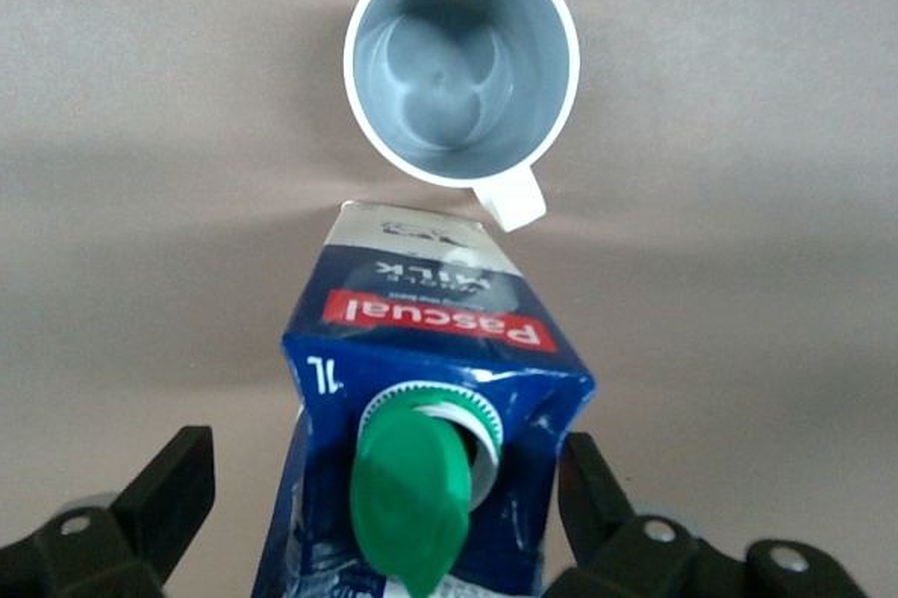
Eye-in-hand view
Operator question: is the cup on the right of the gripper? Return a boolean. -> true
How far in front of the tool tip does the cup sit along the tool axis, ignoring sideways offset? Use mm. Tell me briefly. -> 138 mm more.
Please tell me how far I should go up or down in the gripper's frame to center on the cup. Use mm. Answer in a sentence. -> Shift 140 mm up to line up.
